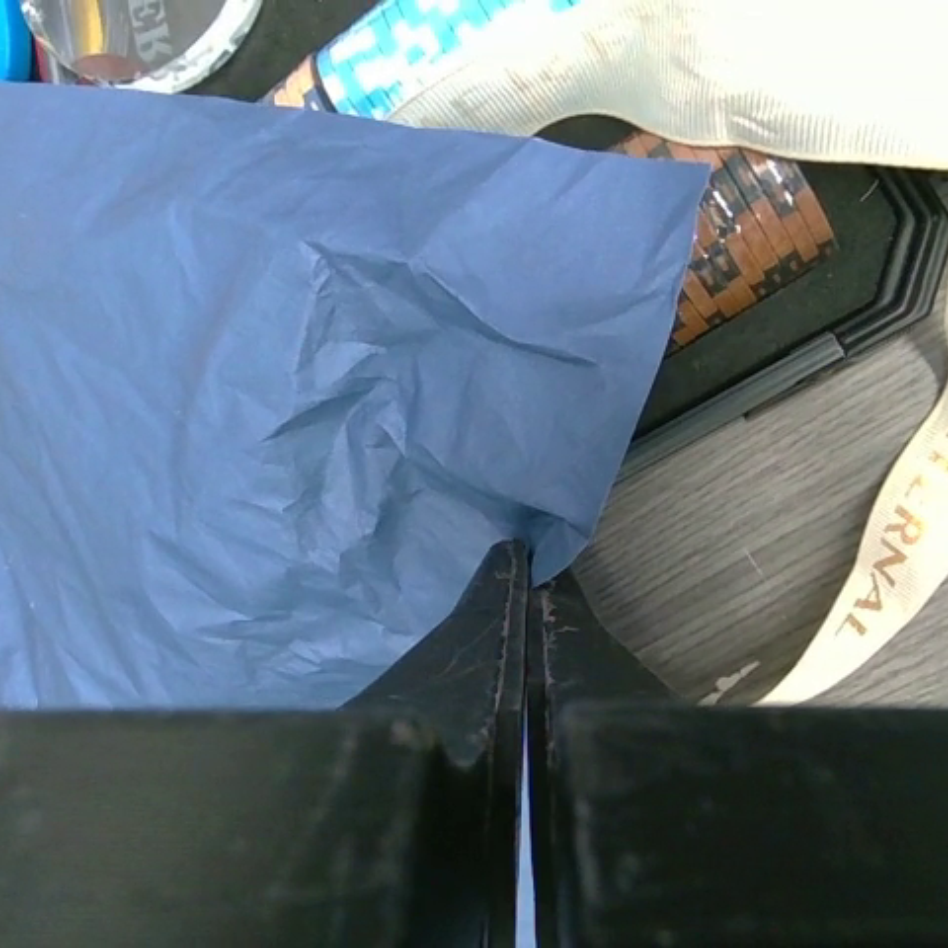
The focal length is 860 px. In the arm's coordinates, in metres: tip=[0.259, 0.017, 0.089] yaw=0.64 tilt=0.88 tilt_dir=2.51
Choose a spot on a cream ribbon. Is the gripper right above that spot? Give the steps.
Cream ribbon: at (810, 79)
Going straight down, the gripper lands at: (636, 527)
Error right in the image ≈ 0.046 m
Error up in the image ≈ 0.079 m
Image right, in the arm's axes = (cos(yaw), sin(yaw)) = (cos(0.64), sin(0.64)) = (0.802, 0.597)
Image up, in the arm's axes = (-sin(yaw), cos(yaw)) = (-0.597, 0.802)
Move = error right · image right + error up · image up = 0.046 · (0.802, 0.597) + 0.079 · (-0.597, 0.802) = (-0.010, 0.091) m
Target = tip + move = (0.259, 0.017) + (-0.010, 0.091) = (0.249, 0.108) m
Distance to move = √((-0.010)² + 0.091²) = 0.092 m
Lined up (within 0.02 m)? 0.092 ≥ 0.02, so no
